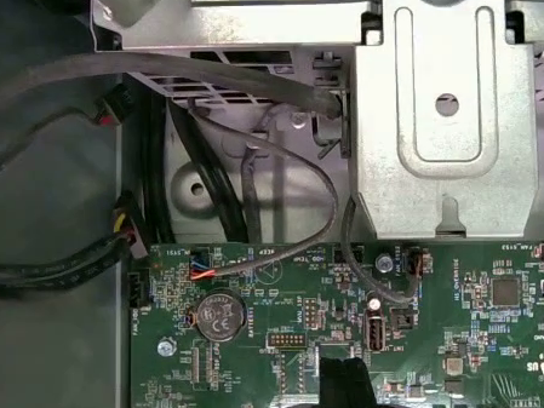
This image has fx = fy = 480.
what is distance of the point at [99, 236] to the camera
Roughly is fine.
8 in
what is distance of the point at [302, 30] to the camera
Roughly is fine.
5 in
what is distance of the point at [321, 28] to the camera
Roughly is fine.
5 in
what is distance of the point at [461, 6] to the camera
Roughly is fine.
5 in
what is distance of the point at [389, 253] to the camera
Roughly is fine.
8 in
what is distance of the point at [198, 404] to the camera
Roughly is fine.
8 in
